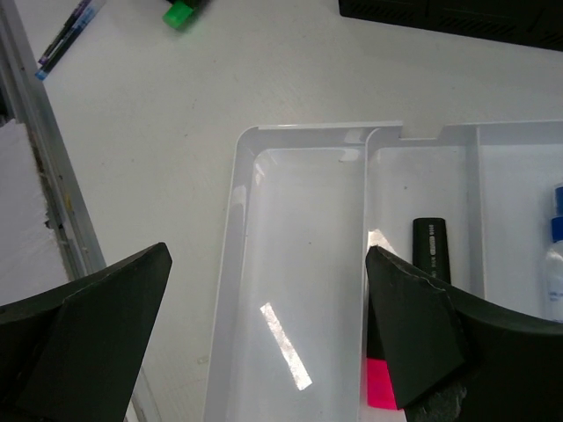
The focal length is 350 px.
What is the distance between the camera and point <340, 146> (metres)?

about 0.306 metres

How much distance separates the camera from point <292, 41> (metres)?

about 0.353 metres

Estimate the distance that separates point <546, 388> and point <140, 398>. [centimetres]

about 32.7 centimetres

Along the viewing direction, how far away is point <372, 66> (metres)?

about 0.323 metres

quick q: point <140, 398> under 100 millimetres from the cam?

nope

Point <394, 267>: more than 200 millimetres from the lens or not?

nope

